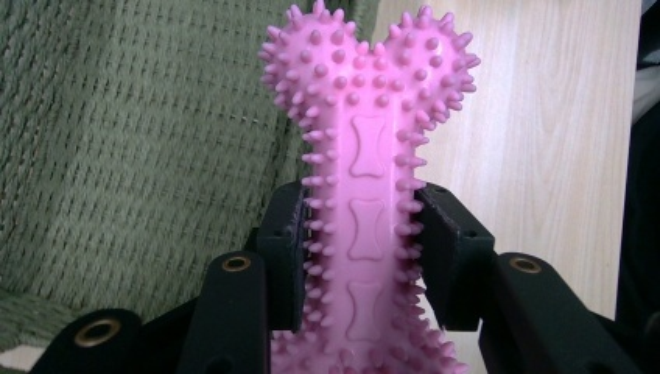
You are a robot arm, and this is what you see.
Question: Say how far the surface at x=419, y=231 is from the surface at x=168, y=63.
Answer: 29.6 cm

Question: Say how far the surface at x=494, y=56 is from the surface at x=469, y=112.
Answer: 5.7 cm

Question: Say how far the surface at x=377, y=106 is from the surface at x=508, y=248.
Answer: 25.6 cm

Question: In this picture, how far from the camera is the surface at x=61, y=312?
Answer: 26.7 cm

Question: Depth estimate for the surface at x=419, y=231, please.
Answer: 7.7 cm

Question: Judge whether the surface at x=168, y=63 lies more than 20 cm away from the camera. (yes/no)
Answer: yes

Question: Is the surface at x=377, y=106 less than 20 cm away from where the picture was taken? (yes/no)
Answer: yes

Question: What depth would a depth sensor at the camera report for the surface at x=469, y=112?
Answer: 29.2 cm

